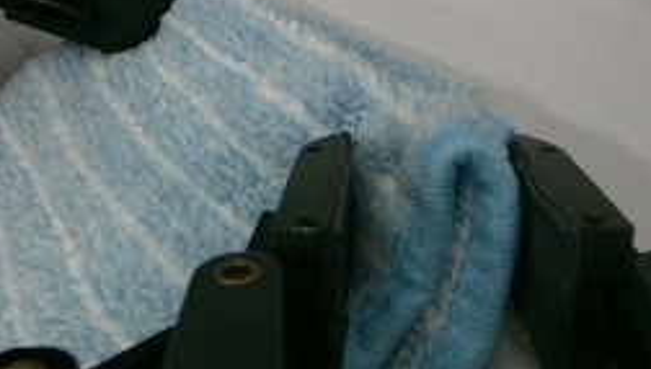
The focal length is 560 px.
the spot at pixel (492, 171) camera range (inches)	3.3
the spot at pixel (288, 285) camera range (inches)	2.8
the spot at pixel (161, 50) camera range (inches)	6.0
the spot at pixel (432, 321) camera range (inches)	3.4
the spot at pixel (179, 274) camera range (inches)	4.3
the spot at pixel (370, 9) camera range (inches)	5.8
